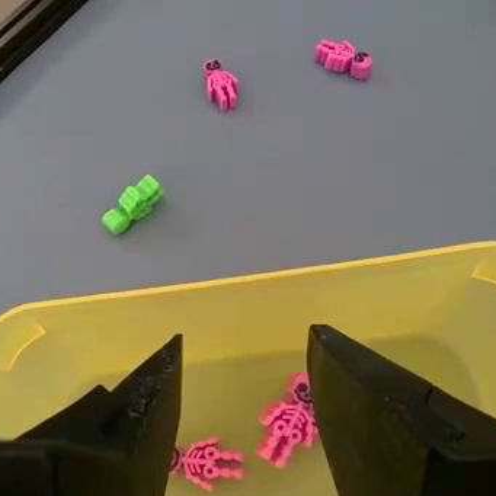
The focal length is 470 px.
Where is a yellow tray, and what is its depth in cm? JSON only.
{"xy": [466, 310], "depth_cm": 17.4}
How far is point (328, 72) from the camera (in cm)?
27.9
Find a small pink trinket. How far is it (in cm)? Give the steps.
Pixel: (204, 463)
Endpoints: (182, 473), (241, 455)
Span in pixels = sqrt((241 - 182)^2 + (473 - 455)^2) = 62 px
Actual span: about 2.4 cm
Depth = focal length * actual span / span in pixels = 470 * 2.4 / 62 = 18.2 cm
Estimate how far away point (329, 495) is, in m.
0.176
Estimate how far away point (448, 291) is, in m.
0.168
